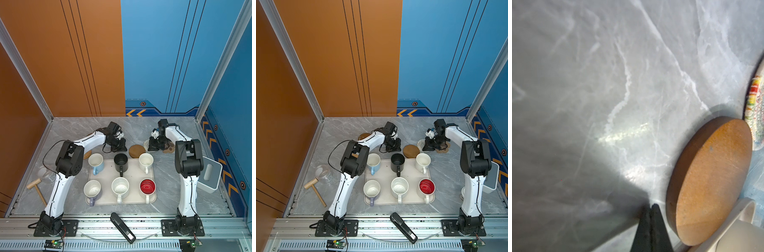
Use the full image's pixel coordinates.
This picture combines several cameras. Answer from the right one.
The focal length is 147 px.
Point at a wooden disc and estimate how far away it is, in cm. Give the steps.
Pixel: (710, 179)
Endpoints: (680, 238), (736, 118)
Span in pixels = sqrt((736 - 680)**2 + (238 - 118)**2) = 132 px
Actual span ~ 9.6 cm
Distance from the camera = focal length * actual span / span in pixels = 147 * 9.6 / 132 = 10.7 cm
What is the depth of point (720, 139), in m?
0.11
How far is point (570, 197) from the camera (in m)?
0.07
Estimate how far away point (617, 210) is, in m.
0.08
